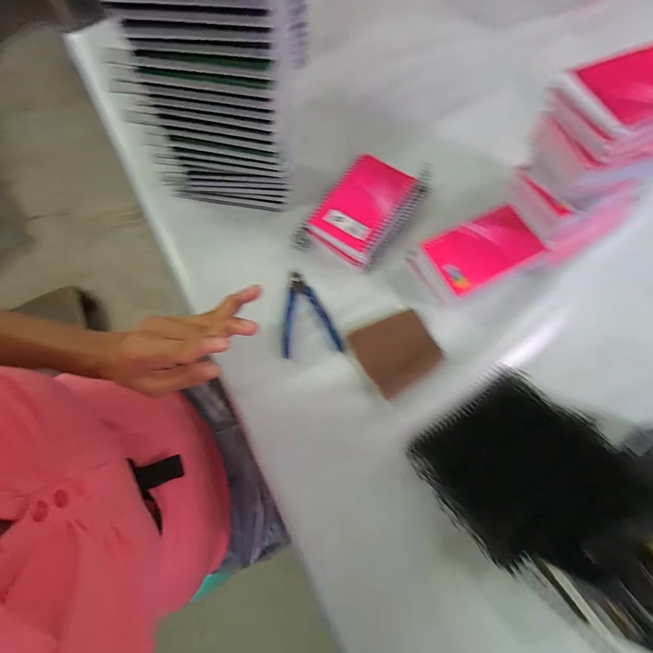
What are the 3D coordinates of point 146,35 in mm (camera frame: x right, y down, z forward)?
(-150, -243, 274)

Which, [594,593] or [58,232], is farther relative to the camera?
[58,232]

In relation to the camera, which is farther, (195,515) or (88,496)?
(195,515)

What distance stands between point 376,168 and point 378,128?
0.451 feet

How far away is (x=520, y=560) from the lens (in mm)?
302

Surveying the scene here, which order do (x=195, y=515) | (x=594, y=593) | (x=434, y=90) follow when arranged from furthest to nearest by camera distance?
1. (x=434, y=90)
2. (x=195, y=515)
3. (x=594, y=593)

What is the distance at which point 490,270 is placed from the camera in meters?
0.38

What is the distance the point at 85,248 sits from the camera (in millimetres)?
1481

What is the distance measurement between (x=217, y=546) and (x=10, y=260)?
5.559ft

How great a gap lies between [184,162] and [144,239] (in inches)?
51.06

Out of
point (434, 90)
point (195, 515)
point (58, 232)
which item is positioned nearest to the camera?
point (195, 515)

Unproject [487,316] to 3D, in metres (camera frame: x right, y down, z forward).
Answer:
(0.201, -0.012, 0.410)

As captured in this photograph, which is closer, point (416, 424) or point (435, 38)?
point (416, 424)

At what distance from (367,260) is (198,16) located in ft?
0.86

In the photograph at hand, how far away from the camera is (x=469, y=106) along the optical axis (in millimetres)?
522

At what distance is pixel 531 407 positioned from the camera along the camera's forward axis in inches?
13.55

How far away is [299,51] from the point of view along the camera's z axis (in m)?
0.54

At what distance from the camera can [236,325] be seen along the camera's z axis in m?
0.24

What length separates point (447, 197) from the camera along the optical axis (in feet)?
1.52

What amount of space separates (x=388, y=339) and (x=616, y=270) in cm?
37.0

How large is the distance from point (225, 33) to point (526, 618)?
578mm

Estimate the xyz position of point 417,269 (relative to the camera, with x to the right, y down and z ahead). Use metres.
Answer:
(0.118, -0.074, 0.426)

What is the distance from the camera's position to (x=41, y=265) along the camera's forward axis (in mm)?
1451
